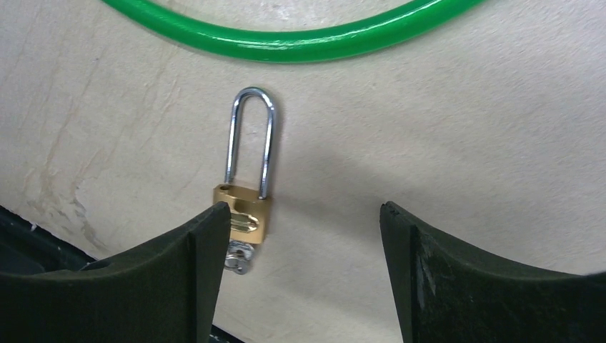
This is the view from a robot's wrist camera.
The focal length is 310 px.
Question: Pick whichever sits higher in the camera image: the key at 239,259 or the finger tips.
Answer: the finger tips

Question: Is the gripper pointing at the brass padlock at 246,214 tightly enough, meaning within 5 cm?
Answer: yes

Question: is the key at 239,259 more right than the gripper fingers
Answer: no

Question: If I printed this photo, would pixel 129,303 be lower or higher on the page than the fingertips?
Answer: lower

